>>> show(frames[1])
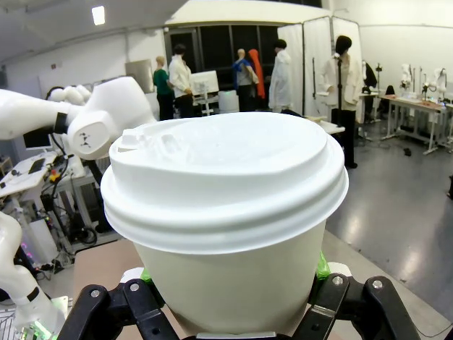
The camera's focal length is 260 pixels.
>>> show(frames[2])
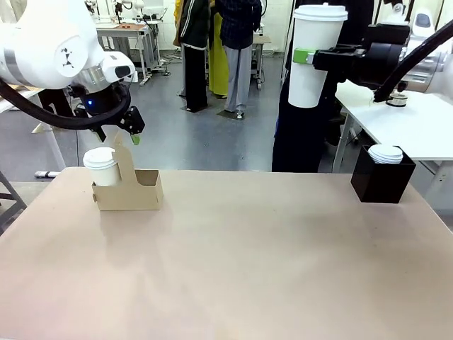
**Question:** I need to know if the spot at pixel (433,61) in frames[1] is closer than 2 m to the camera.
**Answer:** no

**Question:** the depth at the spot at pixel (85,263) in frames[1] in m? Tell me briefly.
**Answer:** The depth is 0.77 m.

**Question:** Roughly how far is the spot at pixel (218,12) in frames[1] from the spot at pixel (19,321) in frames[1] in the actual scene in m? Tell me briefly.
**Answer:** Just about 6.81 m.

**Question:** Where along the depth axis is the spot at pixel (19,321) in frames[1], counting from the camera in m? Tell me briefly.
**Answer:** Roughly 0.56 m.

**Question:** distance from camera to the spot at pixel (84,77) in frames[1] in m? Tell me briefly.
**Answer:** 5.27 m or so.

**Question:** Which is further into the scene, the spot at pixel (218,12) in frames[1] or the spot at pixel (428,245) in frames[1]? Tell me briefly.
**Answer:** The spot at pixel (218,12) in frames[1] is deeper.

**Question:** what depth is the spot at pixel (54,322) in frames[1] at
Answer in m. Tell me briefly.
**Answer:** Approximately 0.63 m.

